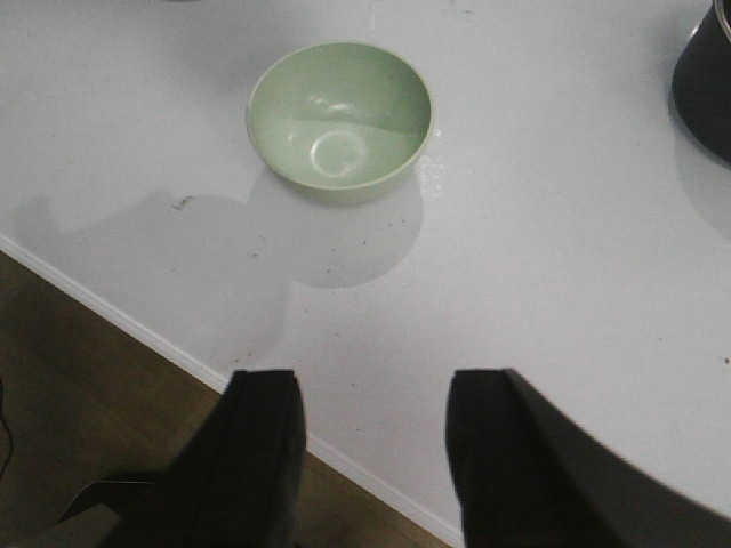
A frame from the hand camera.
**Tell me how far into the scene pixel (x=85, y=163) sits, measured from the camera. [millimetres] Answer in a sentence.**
That's 452 mm.

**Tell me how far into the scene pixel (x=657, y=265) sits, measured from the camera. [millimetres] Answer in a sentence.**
That's 410 mm.

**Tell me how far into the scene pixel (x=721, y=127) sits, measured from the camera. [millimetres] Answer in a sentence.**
That's 428 mm.

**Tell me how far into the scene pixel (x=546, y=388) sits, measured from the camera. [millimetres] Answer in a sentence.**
That's 372 mm.

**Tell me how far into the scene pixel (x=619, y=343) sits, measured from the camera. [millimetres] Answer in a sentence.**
That's 385 mm.

